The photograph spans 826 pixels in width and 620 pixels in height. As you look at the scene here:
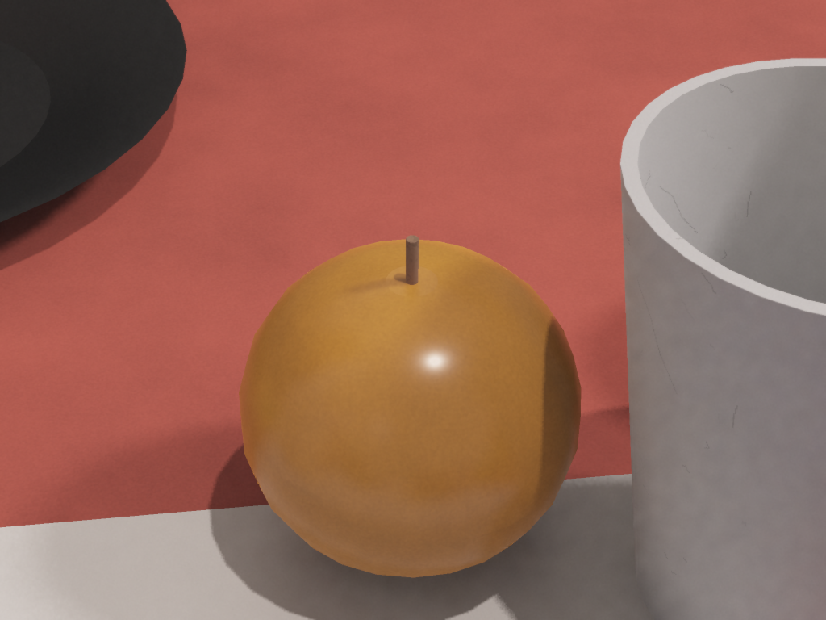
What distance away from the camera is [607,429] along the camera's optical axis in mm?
373

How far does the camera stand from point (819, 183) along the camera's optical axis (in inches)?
12.35

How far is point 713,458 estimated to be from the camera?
0.901ft

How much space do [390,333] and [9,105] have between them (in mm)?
230

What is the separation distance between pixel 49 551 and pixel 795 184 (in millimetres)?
176

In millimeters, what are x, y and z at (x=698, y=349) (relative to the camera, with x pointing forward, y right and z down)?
(261, 48, 7)

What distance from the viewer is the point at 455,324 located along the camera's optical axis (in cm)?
29.8

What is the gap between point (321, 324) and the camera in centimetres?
30.2

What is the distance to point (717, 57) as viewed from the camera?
1.695 ft

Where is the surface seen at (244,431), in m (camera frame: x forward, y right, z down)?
(0.315, -0.034, 0.025)

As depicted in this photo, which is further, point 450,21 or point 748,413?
point 450,21

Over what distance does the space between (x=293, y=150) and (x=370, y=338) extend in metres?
0.183

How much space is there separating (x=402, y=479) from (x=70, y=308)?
0.148m

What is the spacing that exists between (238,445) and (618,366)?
0.320 feet

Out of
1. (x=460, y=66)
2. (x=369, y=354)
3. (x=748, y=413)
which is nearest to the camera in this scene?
(x=748, y=413)

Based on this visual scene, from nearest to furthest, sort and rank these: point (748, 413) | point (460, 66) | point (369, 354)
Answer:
1. point (748, 413)
2. point (369, 354)
3. point (460, 66)

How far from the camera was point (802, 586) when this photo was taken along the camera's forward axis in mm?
287

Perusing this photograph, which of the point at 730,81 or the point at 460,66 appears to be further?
the point at 460,66

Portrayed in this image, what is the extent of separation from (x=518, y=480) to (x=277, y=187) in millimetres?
177

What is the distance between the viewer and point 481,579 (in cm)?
33.2

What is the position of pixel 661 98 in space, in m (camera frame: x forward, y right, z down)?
(0.291, 0.047, -0.040)

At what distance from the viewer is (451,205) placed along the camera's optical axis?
447mm

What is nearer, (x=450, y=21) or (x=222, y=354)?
(x=222, y=354)
